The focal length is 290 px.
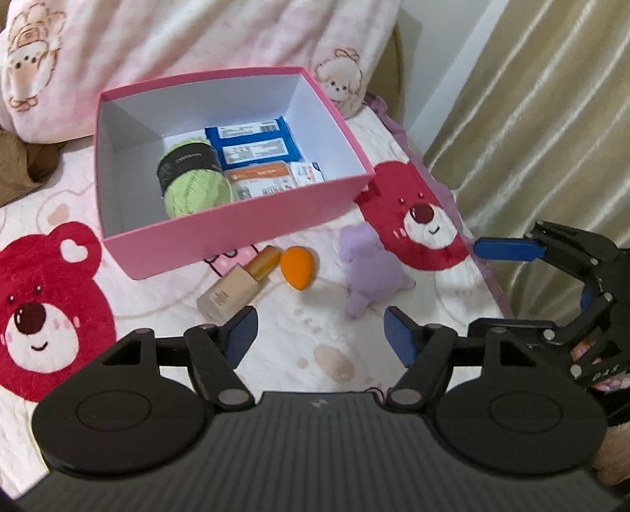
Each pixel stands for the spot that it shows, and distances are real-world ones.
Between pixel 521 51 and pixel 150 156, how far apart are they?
0.82m

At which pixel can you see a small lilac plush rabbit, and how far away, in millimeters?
(368, 271), 393 millimeters

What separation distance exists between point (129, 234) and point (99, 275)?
13.2 centimetres

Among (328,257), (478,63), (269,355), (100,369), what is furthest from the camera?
(478,63)

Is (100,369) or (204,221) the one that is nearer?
(100,369)

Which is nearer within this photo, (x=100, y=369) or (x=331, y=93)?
(x=100, y=369)

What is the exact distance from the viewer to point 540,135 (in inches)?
21.05

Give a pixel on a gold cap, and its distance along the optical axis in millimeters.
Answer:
(264, 262), 334 millimeters

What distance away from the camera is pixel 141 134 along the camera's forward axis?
32.7 cm

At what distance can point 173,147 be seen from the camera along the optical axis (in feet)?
0.96

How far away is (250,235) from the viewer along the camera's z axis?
0.32m

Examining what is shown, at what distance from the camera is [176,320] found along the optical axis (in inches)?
11.48

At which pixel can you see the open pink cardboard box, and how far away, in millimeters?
(237, 240), 318 millimeters

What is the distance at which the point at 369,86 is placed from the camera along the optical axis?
0.68 metres

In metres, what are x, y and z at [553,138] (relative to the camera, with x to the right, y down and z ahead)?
(0.582, -0.287, 0.511)

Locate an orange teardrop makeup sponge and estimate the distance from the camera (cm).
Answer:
(297, 268), 33.3 cm

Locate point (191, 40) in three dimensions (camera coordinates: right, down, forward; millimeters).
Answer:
(-166, -279, 280)

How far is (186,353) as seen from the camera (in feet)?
0.28

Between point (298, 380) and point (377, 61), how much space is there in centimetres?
52.6

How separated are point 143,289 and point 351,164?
0.29 metres

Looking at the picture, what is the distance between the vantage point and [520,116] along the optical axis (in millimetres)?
552
